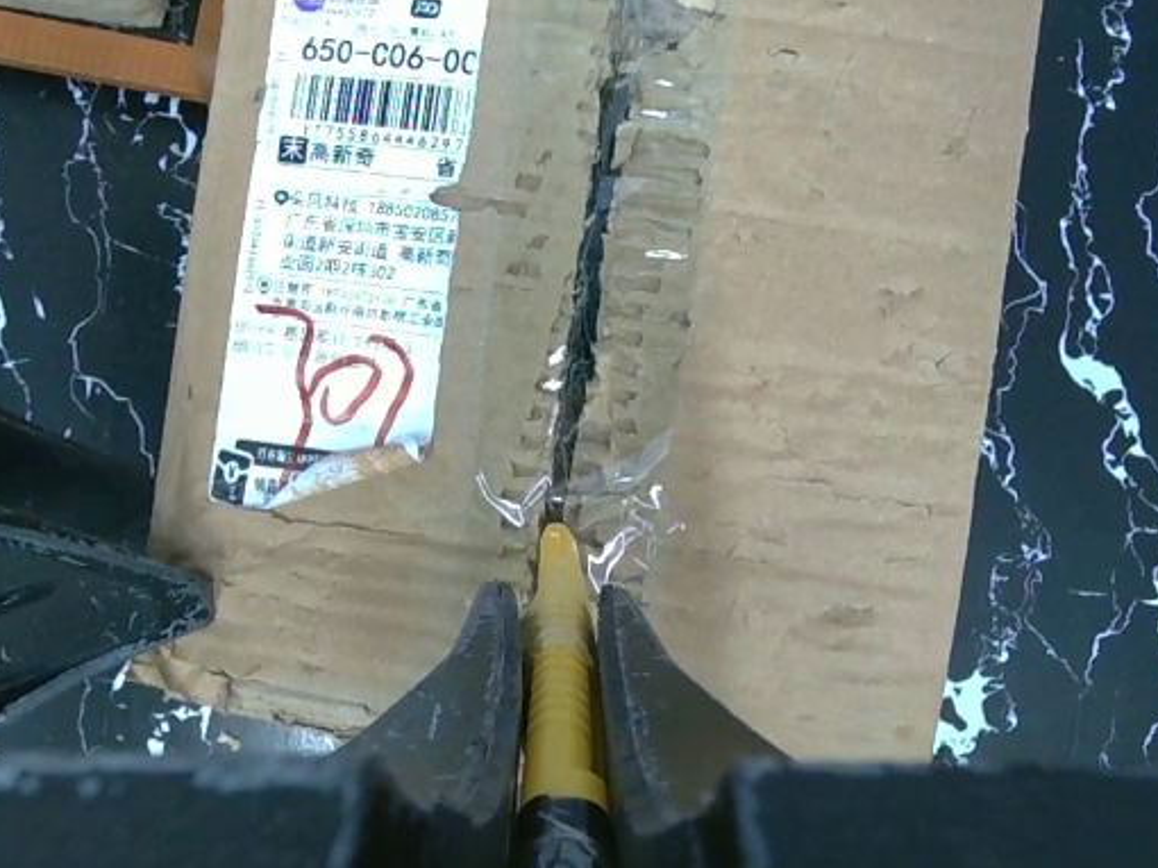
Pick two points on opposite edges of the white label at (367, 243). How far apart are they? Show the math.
Actual size ≈ 5.0 cm
Opposite edges: (243, 228), (453, 255)
Size in pixels = sqrt((453 - 243)^2 + (255 - 228)^2) = 212 px
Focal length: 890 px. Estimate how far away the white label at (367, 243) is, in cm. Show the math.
Depth = focal length * actual size / size in pixels = 890 * 5.0 / 212 = 21.0 cm
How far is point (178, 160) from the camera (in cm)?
39.6
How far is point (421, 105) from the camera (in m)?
0.200
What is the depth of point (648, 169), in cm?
19.5
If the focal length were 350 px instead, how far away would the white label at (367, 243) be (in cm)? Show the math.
Depth = focal length * actual size / size in pixels = 350 * 5.0 / 212 = 8.3 cm
